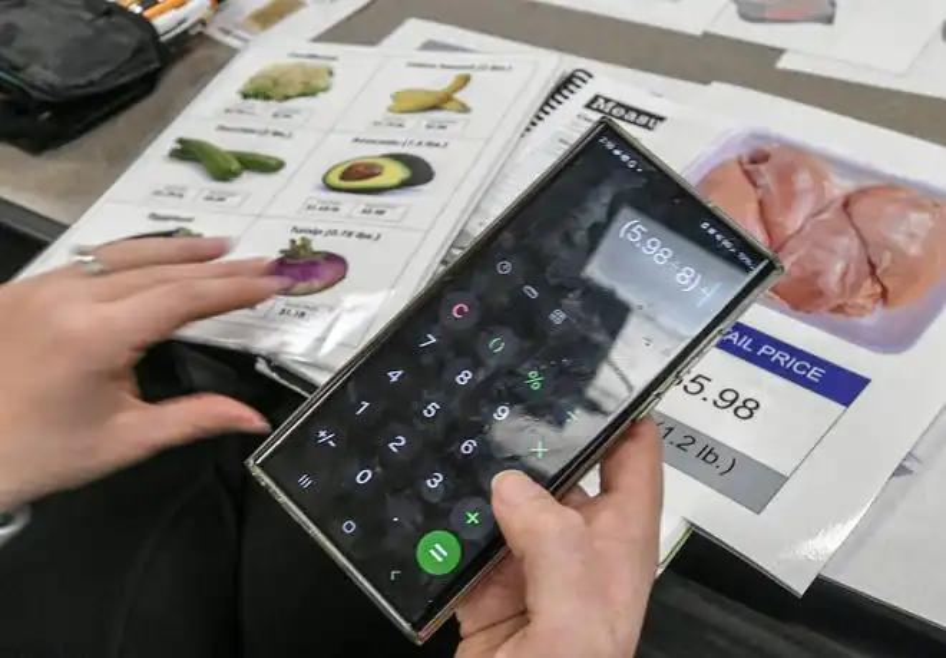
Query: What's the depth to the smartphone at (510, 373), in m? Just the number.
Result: 0.665
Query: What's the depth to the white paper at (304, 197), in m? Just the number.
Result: 0.793
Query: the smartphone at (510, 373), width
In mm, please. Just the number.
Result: 91
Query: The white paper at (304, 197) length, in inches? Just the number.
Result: 10.2
